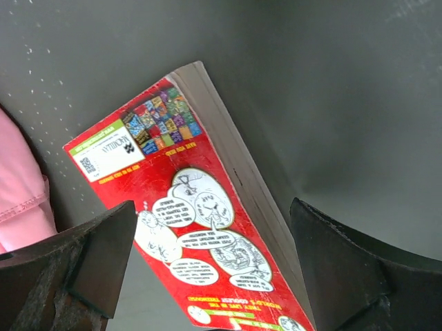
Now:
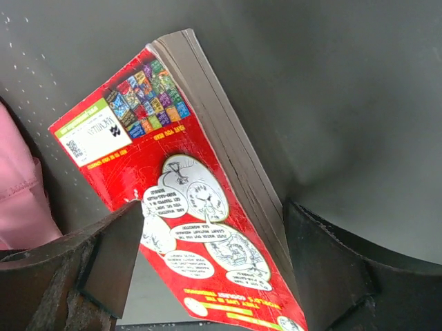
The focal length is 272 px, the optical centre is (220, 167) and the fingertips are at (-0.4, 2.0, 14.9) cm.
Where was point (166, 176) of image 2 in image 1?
[176, 188]
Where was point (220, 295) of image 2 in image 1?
[223, 300]
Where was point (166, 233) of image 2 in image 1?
[173, 242]
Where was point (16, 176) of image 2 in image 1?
[26, 192]
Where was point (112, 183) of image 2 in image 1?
[123, 196]
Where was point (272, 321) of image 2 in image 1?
[273, 322]
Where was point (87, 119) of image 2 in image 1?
[102, 138]
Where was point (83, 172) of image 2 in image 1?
[94, 187]
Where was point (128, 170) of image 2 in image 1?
[139, 184]
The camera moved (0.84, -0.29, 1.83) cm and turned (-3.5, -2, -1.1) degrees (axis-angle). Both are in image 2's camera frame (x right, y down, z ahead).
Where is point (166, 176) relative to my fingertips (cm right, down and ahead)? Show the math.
Match in image 1: (176, 188)
Lens distortion: small
With the camera's turn undone = (176, 188) rotated by (3.5, 2, 1.1) degrees = (186, 171)
Shift in x = 186 - 166 = 20 px
Pixels from centre = 186 - 220 = -34 px
Depth = (focal length × move right - pixels from centre × move ahead) / shift = (272 × 0.84 - (-34) × 1.83) / 20 = (228.48 - (-62.22)) / 20 = 290.7 / 20 = 14.5 cm
Right of the camera = (x - centre x) × depth / focal length = (166 - 220) × 14.5 / 272 = -2.9 cm
Down from the camera = (y - centre y) × depth / focal length = (176 - 167) × 14.5 / 272 = 0.5 cm
Offset = (right, down, depth) - fingertips = (-2.9, 0.5, 14.5) - (-0.4, 2.0, 14.9) = (-2.5, -1.5, -0.4) cm
Is that point where the fingertips would close? maybe
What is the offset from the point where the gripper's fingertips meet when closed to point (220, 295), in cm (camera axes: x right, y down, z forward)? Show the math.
Match in image 1: (223, 300)
Lens distortion: small
With the camera's turn undone = (223, 300) rotated by (3.5, 2, 1.1) degrees = (230, 280)
Shift in y = 280 - 295 = -15 px
Pixels from centre = 280 - 167 = 113 px
Depth = (focal length × move down - pixels from centre × move ahead) / shift = (272 × (-0.29) - 113 × 1.83) / (-15) = (-78.88 - 206.79) / (-15) = -285.67 / (-15) = 19.0 cm
Right of the camera = (x - centre x) × depth / focal length = (220 - 220) × 19.0 / 272 = 0.0 cm
Down from the camera = (y - centre y) × depth / focal length = (295 - 167) × 19.0 / 272 = 8.9 cm
Offset = (right, down, depth) - fingertips = (0.0, 8.9, 19.0) - (-0.4, 2.0, 14.9) = (0.4, 6.9, 4.1) cm
Is that point where the fingertips would close? no
